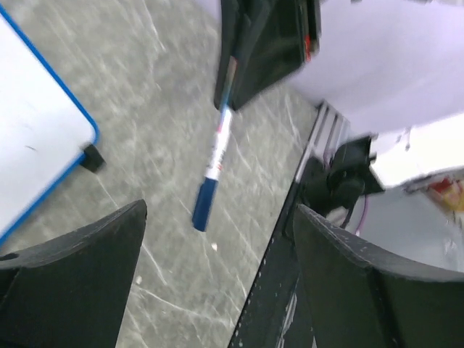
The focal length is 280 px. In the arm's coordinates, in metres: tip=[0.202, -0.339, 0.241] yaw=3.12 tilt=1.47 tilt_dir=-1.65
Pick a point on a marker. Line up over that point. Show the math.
Marker: at (206, 191)
Going straight down, the gripper lands at: (128, 284)
Error right in the picture ~ 0.014 m
Error up in the picture ~ 0.041 m
Picture right, in the arm's axes = (cos(yaw), sin(yaw)) = (cos(3.12), sin(3.12)) = (-1.000, 0.022)
Picture up, in the arm's axes = (-sin(yaw), cos(yaw)) = (-0.022, -1.000)
Move = error right * picture right + error up * picture up = 0.014 * (-1.000, 0.022) + 0.041 * (-0.022, -1.000) = (-0.015, -0.041) m
New position = tip + move = (0.202, -0.339) + (-0.015, -0.041) = (0.187, -0.380) m
Length of the move = sqrt((-0.015)**2 + (-0.041)**2) = 0.044 m
Lined up already (within 0.02 m)? 0.044 >= 0.02, so no
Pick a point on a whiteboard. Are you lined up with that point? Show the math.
Whiteboard: at (47, 128)
Going straight down, the gripper lands at: (128, 284)
Error right in the picture ~ -0.121 m
Error up in the picture ~ 0.125 m
Picture right, in the arm's axes = (cos(yaw), sin(yaw)) = (cos(3.12), sin(3.12)) = (-1.000, 0.022)
Picture up, in the arm's axes = (-sin(yaw), cos(yaw)) = (-0.022, -1.000)
Move = error right * picture right + error up * picture up = -0.121 * (-1.000, 0.022) + 0.125 * (-0.022, -1.000) = (0.118, -0.128) m
New position = tip + move = (0.202, -0.339) + (0.118, -0.128) = (0.320, -0.467) m
Length of the move = sqrt(0.118**2 + (-0.128)**2) = 0.174 m
Lined up (within 0.02 m)? 0.174 >= 0.02, so no
